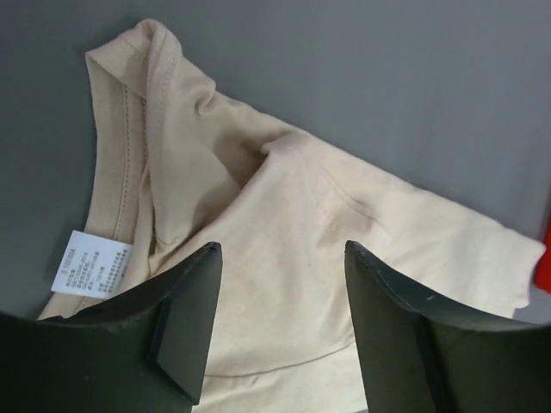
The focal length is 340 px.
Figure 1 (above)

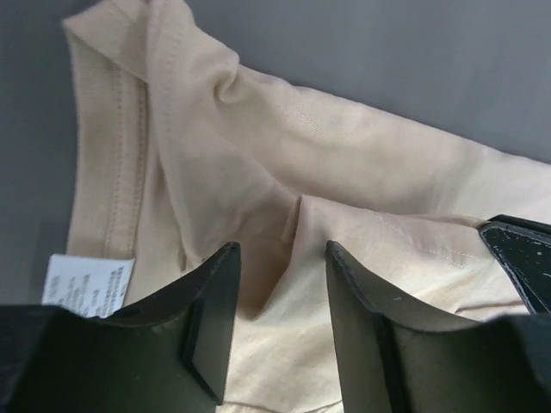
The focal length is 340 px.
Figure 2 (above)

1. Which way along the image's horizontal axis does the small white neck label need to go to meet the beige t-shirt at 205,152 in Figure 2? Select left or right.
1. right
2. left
1.
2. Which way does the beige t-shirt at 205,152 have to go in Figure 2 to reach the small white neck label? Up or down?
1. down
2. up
1.
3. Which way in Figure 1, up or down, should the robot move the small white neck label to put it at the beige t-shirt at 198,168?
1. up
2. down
1.
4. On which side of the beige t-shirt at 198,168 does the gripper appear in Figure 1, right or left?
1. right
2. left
1.
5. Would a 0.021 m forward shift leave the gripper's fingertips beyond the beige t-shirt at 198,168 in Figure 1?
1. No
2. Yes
1.
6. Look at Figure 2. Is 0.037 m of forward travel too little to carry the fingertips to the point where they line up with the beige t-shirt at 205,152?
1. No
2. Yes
1.
